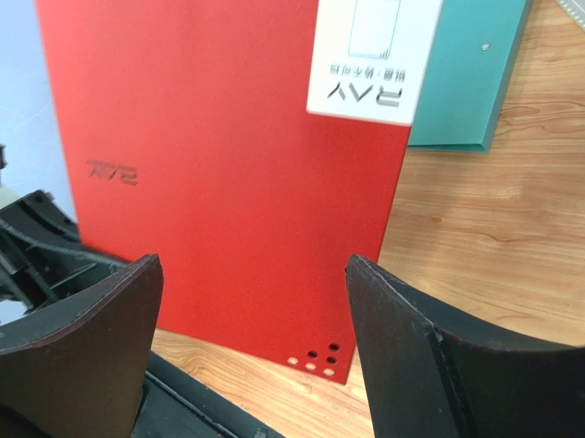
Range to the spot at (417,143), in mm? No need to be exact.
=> 434
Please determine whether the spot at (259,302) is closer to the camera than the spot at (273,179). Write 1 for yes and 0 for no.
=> 0
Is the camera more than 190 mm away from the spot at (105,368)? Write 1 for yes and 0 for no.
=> 0
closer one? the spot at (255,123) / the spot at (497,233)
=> spot at (255,123)
